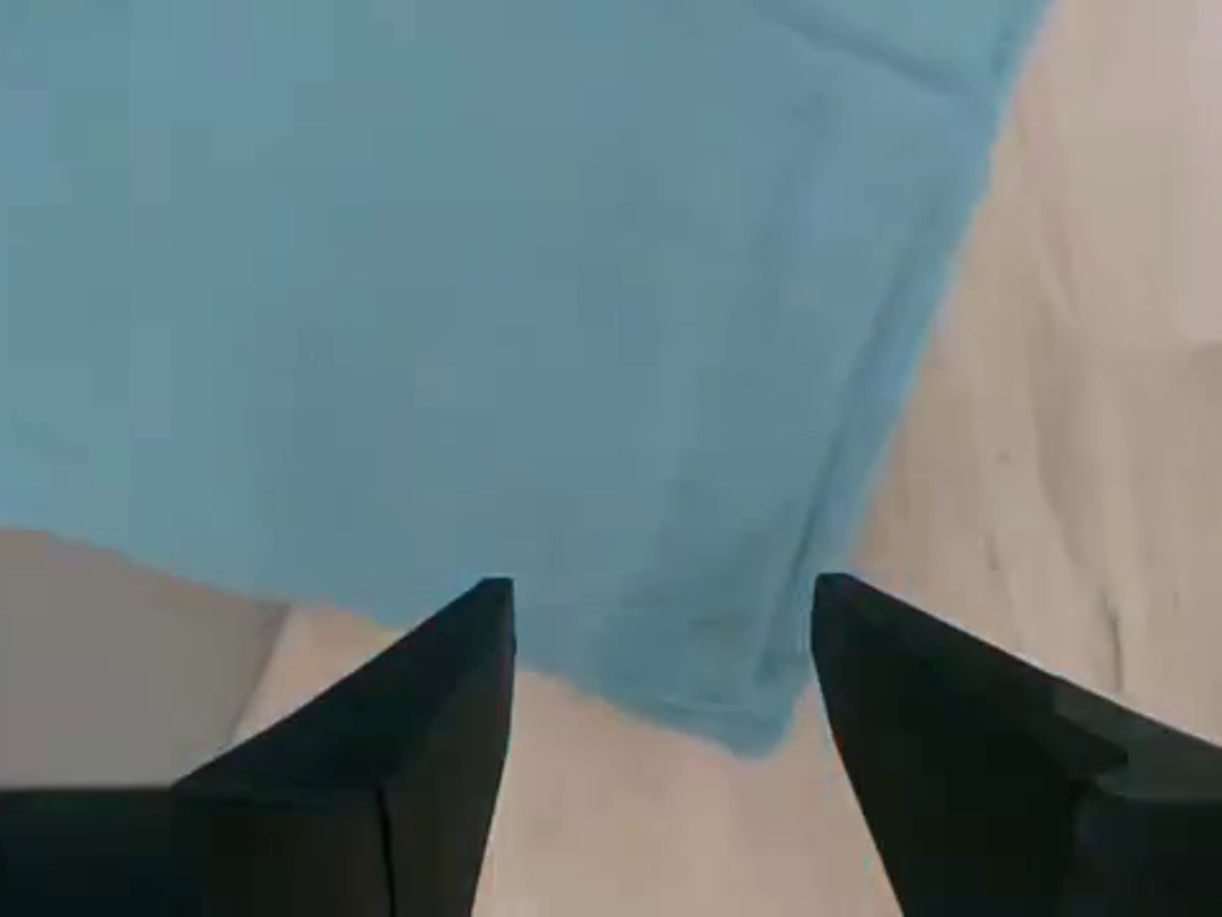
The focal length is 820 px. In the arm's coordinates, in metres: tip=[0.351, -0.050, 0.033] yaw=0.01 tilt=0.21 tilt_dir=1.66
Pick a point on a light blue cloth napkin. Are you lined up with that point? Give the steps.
Light blue cloth napkin: at (350, 301)
Spot straight below the gripper: (643, 535)
Offset right in the image ≈ -0.050 m
Offset up in the image ≈ 0.040 m
Image right, in the arm's axes = (cos(yaw), sin(yaw)) = (cos(0.01), sin(0.01)) = (1.000, 0.010)
Image up, in the arm's axes = (-sin(yaw), cos(yaw)) = (-0.010, 1.000)
Move = offset right × image right + offset up × image up = -0.050 × (1.000, 0.010) + 0.040 × (-0.010, 1.000) = (-0.050, 0.040) m
Goal = tip + move = (0.351, -0.050) + (-0.050, 0.040) = (0.301, -0.010) m
Length of the move = √((-0.050)² + 0.040²) = 0.064 m
Lined up (within 0.02 m)? 0.064 ≥ 0.02, so no
